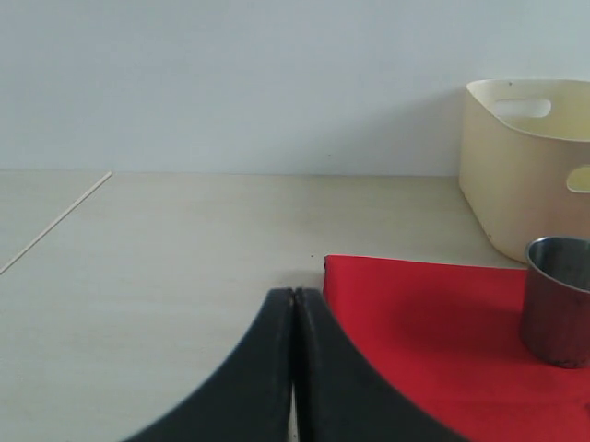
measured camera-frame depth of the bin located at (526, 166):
44.3 cm
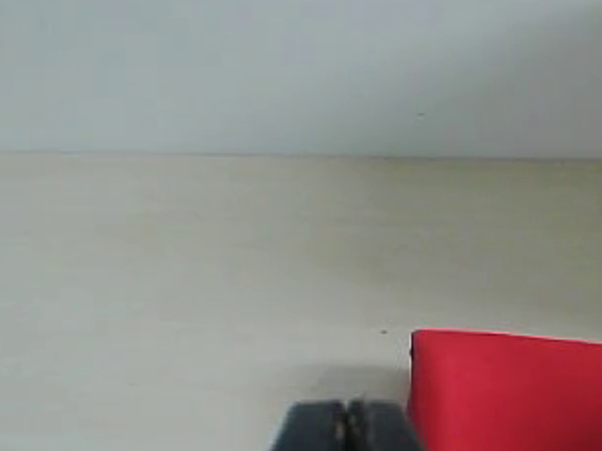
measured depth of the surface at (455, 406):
42.7 cm
